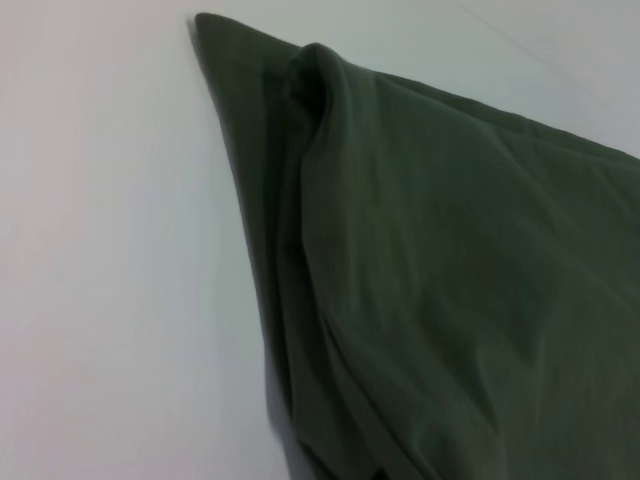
Estimate how far from the lens point x=416, y=17 is. In cm, please.
37.8

how far point x=589, y=55 from point x=462, y=37
In cm, please.
21.6

what depth is point x=42, y=44 at
In cm, please.
20.5

Which is further off, point x=159, y=32 or point x=462, y=37?
point x=462, y=37

what is distance of point x=220, y=314 to the camera
In cm, please.
21.1

